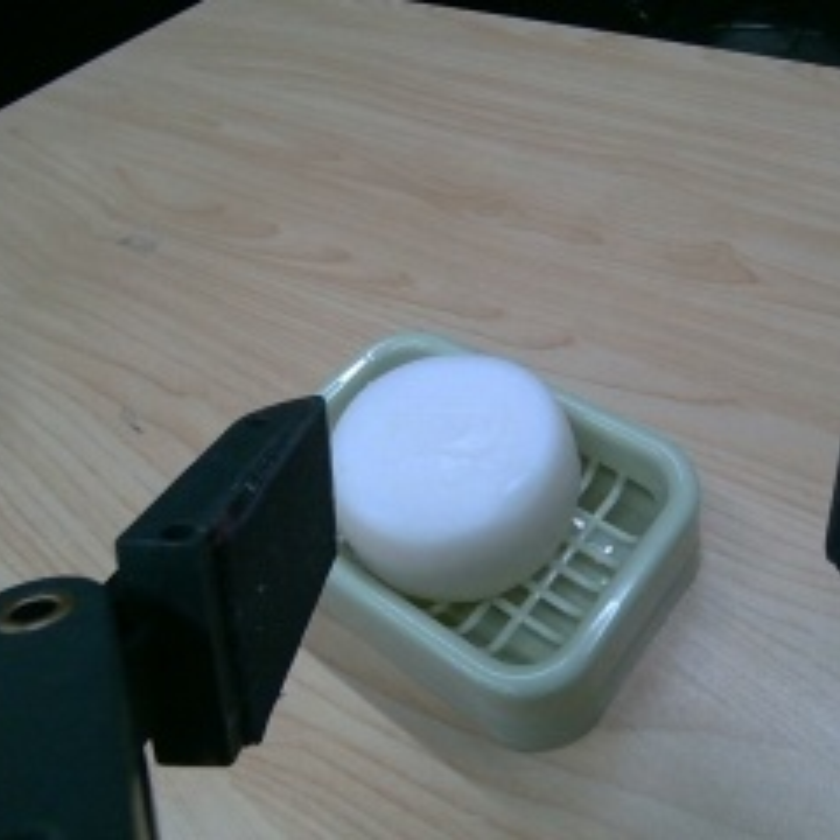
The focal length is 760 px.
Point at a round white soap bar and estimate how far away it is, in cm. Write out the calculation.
Position in the image: (453, 442)
Edge pixels: (456, 358), (456, 600)
Apparent size = 600 - 358 = 242 px
Physical size ≈ 6.5 cm
Distance from the camera = focal length * physical size / apparent size = 760 * 6.5 / 242 = 20.4 cm
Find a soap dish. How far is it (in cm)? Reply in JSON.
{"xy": [523, 656], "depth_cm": 19.0}
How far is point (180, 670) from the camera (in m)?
0.069
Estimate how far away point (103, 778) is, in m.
0.047
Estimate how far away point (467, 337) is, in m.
0.297
